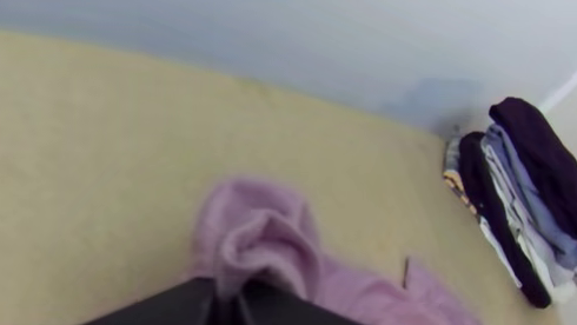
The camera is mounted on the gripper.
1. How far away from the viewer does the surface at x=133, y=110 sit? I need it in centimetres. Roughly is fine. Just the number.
32
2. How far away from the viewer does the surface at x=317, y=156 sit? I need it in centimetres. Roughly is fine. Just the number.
44
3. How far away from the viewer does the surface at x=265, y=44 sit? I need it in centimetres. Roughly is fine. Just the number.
52
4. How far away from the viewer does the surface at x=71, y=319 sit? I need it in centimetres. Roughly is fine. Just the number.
20
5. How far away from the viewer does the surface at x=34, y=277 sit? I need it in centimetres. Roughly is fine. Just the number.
20
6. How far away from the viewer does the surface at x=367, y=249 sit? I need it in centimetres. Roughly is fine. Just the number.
39
